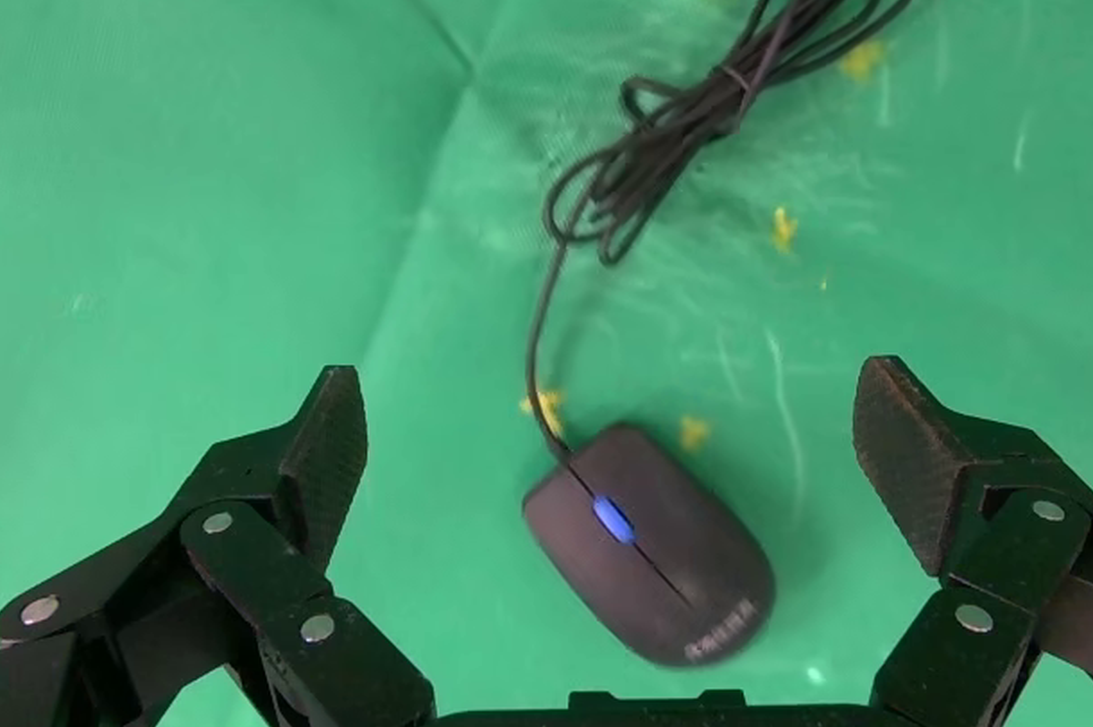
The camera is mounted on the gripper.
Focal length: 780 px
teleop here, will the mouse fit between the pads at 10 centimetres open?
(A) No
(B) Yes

B

